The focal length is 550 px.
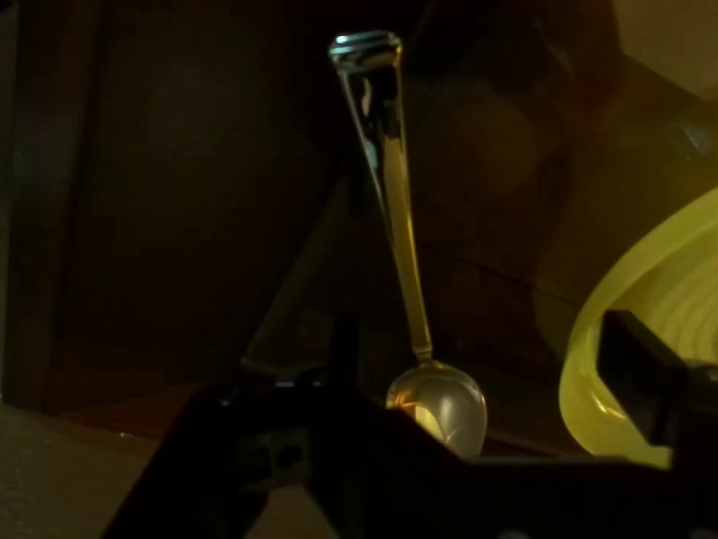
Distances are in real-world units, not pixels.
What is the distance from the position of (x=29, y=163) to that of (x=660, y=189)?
0.180m

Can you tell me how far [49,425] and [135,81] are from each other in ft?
0.635

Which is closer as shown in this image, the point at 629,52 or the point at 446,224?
the point at 629,52

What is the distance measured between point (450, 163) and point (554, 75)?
35mm

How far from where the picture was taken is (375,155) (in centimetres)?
14.4

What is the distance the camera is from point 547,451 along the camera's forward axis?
0.904 feet

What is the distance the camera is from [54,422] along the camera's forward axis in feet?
0.856

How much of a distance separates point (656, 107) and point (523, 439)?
178mm

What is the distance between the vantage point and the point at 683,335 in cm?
20.0

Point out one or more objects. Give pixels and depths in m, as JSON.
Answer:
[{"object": "spoon", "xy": [396, 202], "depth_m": 0.152}]

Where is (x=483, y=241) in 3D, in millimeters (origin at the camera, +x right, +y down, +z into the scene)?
(40, -9, 174)

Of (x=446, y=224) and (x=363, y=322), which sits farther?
(x=363, y=322)

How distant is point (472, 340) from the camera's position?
0.211 meters

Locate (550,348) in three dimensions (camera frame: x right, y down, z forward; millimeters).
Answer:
(76, 31, 214)

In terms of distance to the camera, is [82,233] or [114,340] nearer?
[82,233]

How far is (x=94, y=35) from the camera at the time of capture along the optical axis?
130mm

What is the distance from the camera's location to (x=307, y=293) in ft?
0.632

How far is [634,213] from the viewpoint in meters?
0.167
